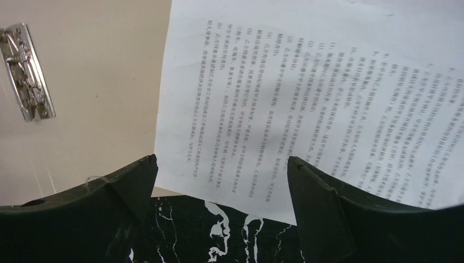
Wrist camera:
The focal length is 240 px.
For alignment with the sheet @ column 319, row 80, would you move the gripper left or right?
The answer is right.
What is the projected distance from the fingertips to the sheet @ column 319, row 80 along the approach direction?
Something like 86 mm.
